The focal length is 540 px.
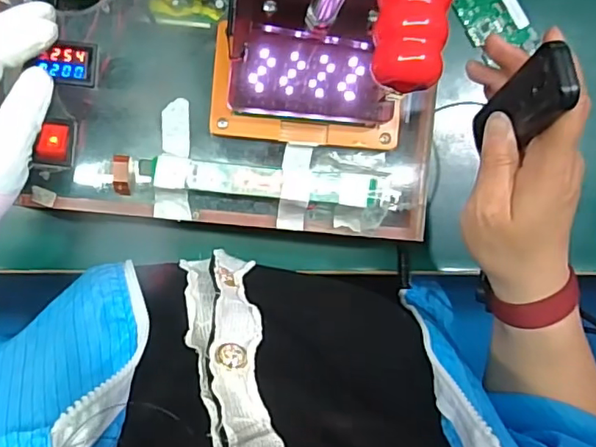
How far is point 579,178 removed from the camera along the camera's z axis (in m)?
0.32

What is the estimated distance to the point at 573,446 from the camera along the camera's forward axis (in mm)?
320

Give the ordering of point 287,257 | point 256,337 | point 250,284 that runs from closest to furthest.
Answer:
point 256,337 → point 250,284 → point 287,257

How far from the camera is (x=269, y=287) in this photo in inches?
13.07

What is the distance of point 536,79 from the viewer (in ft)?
0.98

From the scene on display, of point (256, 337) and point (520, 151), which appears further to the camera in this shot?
point (520, 151)

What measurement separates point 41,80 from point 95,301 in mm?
131

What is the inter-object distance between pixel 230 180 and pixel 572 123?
189 mm

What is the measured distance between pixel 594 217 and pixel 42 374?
1.501ft

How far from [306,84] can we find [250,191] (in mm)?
79

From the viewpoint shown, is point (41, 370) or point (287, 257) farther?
point (287, 257)

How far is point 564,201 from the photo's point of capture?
32.1 cm

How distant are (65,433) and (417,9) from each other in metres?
0.18

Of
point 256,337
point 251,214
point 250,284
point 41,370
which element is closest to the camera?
point 41,370

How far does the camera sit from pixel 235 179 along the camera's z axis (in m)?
0.34

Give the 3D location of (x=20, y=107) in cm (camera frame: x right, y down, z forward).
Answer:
(-15.9, -6.6, 29.4)

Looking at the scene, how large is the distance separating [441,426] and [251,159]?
19.8 centimetres

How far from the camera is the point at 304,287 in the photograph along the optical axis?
1.141 feet

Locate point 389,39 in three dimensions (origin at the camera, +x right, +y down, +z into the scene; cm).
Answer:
(2.4, -5.0, 15.3)

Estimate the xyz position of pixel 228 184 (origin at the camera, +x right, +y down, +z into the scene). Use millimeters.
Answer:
(-45, -24, 336)

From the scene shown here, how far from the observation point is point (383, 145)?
366 millimetres

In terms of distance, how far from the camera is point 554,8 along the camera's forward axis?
1.579ft

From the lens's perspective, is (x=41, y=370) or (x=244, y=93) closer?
(x=41, y=370)
